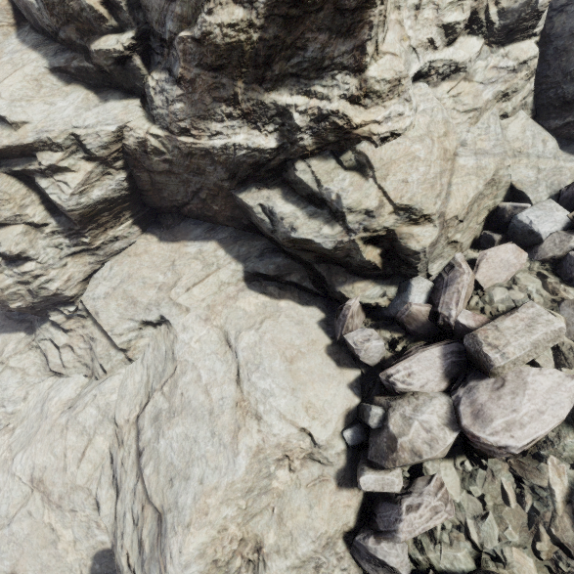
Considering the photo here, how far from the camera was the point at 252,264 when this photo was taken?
6414 millimetres

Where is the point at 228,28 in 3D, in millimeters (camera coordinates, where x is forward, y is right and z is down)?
(3680, -689, -3019)

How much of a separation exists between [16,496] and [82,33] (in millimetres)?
9090

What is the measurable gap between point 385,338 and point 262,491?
299 cm

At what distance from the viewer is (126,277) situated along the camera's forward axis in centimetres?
678

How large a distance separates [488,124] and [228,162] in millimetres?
4139

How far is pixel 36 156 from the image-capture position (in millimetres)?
5224

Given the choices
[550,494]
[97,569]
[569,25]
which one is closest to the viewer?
[550,494]

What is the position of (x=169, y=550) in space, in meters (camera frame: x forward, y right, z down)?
(4.11, -1.56, 3.49)

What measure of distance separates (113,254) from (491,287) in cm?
722

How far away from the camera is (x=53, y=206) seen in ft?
19.6

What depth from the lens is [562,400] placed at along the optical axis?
3567 mm

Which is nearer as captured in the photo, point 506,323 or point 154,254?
point 506,323

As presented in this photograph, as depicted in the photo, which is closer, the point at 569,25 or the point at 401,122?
the point at 401,122

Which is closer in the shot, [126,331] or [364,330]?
[364,330]

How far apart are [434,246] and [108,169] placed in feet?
18.5

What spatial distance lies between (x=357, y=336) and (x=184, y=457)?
3.29 metres

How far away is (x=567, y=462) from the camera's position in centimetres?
350

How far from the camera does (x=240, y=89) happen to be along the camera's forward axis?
427cm

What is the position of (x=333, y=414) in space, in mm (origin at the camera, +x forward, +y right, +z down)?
(4879, 730, 1988)

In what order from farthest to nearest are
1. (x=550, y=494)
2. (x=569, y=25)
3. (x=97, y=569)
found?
(x=97, y=569)
(x=569, y=25)
(x=550, y=494)

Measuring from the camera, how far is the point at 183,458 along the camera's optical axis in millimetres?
4792

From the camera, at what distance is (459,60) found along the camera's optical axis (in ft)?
15.2
